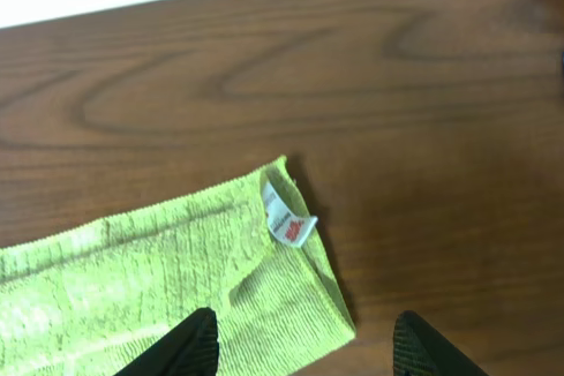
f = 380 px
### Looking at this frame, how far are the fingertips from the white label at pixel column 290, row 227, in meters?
0.108 meters in a straight line.

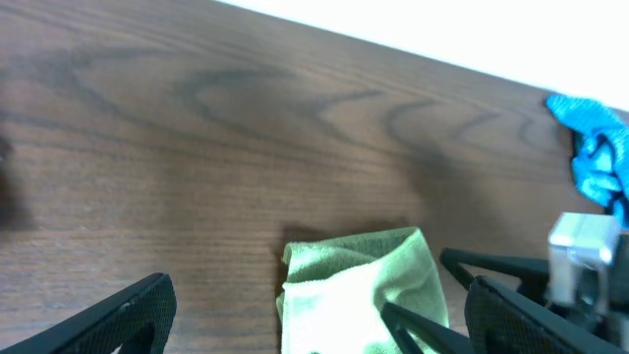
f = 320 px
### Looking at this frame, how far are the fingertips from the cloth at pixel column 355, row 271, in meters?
0.146 meters in a straight line.

